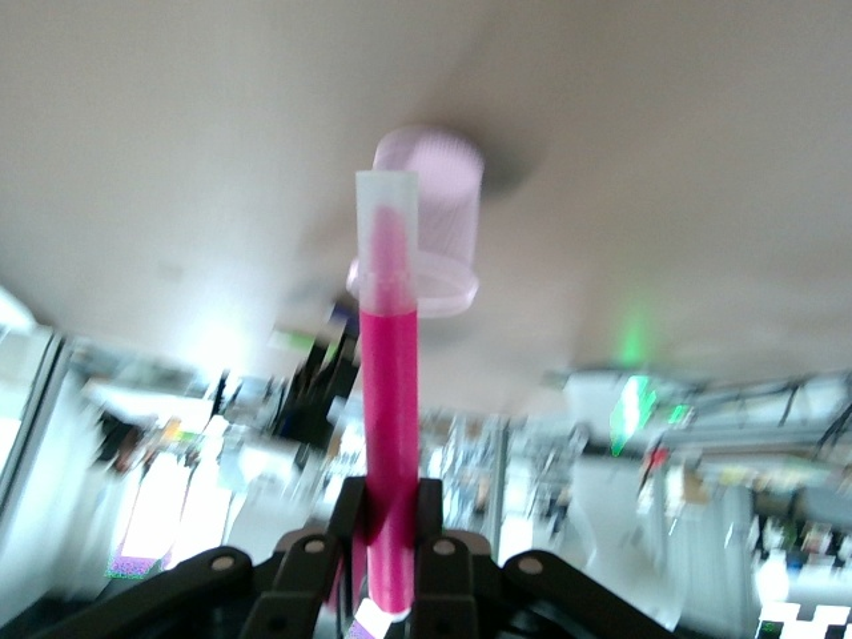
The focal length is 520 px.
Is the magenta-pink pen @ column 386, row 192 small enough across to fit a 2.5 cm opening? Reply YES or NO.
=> YES
